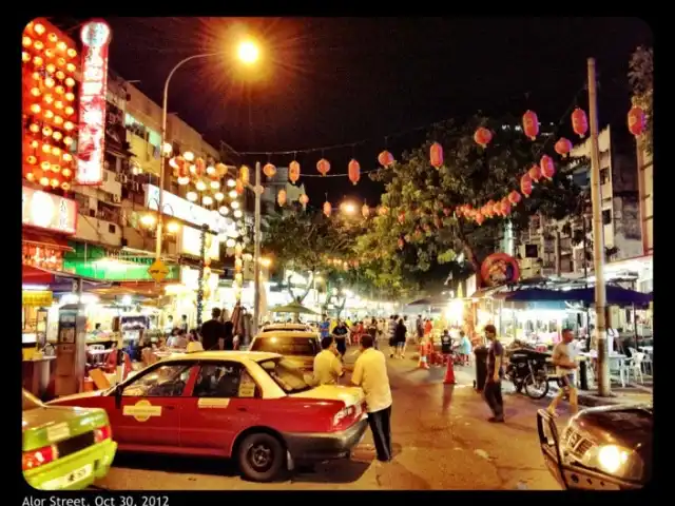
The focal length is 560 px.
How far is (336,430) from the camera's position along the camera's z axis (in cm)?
693

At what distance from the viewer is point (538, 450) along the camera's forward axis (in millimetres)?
8609

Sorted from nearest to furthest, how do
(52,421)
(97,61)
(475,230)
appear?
1. (52,421)
2. (97,61)
3. (475,230)

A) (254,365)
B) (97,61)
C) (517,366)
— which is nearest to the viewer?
(254,365)

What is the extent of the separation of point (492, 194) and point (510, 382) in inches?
257

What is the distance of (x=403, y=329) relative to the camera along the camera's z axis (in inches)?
953

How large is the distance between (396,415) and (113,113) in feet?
62.5

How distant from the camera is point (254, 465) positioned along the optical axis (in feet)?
22.9

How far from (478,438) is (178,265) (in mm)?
17972

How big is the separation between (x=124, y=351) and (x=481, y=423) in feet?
38.0

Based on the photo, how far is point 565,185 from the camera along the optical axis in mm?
20797

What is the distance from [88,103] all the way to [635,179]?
26.1 m

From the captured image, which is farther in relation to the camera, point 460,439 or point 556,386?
point 556,386

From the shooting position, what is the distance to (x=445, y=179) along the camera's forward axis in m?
20.0

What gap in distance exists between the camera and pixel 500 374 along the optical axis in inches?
421

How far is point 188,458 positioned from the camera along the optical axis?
7.85 m

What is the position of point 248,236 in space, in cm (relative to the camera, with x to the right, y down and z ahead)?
(-676, -124, 4250)

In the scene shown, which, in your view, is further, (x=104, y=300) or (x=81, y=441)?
(x=104, y=300)

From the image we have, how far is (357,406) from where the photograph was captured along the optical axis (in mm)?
7590

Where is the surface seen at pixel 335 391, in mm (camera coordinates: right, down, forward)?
(-21, 1885, 7609)

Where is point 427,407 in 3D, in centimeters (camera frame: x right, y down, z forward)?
(198, 338, 1227)

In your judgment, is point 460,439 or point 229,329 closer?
point 460,439

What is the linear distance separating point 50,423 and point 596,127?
12.4 m
